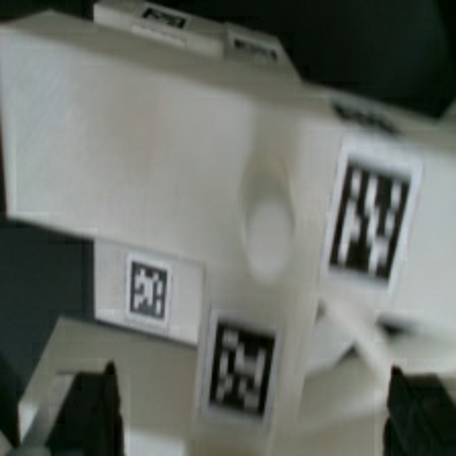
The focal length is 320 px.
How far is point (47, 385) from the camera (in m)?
0.115
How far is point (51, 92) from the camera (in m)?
0.087
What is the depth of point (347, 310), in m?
0.111
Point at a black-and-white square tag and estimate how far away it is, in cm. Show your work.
Location: (147, 281)
Opposite edges: (127, 291), (169, 291)
Size in pixels = 169 − 127 = 42 px
Actual size ≈ 2.4 cm
Depth = focal length × actual size / size in pixels = 320 × 2.4 / 42 = 18.3 cm
